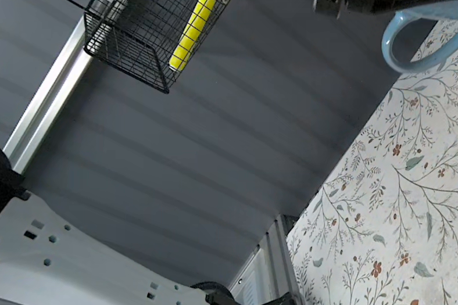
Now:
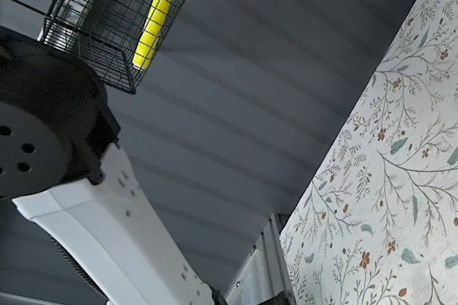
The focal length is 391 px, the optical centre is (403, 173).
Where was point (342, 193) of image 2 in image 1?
[354, 202]
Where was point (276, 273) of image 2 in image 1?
[281, 274]
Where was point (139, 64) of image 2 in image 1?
[175, 66]
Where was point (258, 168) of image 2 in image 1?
[270, 170]
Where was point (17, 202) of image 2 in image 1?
moved
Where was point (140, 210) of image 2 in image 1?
moved
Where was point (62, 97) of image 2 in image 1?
moved
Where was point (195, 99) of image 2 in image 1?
[216, 99]
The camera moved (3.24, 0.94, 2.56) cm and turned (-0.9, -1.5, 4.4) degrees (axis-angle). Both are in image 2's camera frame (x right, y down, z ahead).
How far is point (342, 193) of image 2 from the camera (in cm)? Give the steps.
In image 1: (354, 202)
Lens distortion: small
With the camera's turn undone = (354, 202) rotated by (0.9, 1.5, -4.4) degrees = (367, 199)
Shift in x = 367 - 342 = 25 px
Pixels from centre = 367 - 403 = -36 px
Depth = (focal length * move right - pixels from centre * move ahead) / shift = (391 * 3.24 - (-36) * 2.56) / 25 = (1266.84 - (-92.16)) / 25 = 1359 / 25 = 54.4 cm
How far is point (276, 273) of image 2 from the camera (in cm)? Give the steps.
In image 1: (281, 274)
Lens distortion: small, but non-square pixels can throw off triangulation
Depth by eye ≈ 61.8 cm
